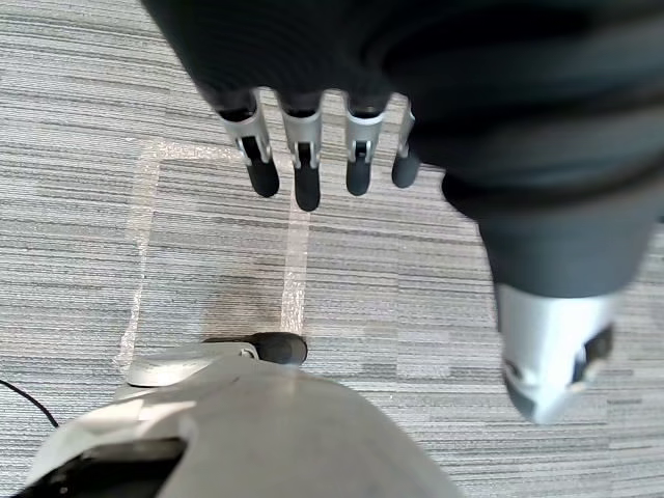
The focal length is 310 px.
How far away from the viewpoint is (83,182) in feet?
1.74

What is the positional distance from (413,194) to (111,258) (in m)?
0.56

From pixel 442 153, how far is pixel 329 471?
0.10 m

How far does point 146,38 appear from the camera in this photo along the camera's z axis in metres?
0.58

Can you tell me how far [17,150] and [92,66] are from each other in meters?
0.19

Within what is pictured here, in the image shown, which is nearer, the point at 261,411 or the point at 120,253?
the point at 261,411

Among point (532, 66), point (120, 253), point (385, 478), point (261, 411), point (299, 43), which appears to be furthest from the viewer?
point (120, 253)

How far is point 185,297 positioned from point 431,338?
1.481 ft

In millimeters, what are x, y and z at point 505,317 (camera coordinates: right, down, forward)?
(42, 15, 79)

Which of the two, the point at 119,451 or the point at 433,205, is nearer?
the point at 119,451

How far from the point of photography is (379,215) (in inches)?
24.33

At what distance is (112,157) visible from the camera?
0.54 m

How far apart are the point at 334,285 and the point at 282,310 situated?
0.10 metres

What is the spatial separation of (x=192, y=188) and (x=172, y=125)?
124mm

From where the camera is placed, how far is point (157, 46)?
584mm

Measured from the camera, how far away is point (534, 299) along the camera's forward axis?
0.232 feet

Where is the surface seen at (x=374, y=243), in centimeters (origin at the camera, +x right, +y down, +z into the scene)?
(6.4, -3.0, 60.7)

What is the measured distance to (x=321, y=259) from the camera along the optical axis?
585 mm

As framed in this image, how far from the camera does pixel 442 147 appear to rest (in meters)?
0.07

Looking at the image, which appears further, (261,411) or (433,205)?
(433,205)

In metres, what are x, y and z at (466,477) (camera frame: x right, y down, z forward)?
(0.228, 0.399, 0.572)

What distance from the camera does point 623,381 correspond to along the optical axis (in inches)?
25.85

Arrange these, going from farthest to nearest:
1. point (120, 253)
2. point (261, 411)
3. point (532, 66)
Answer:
point (120, 253), point (261, 411), point (532, 66)
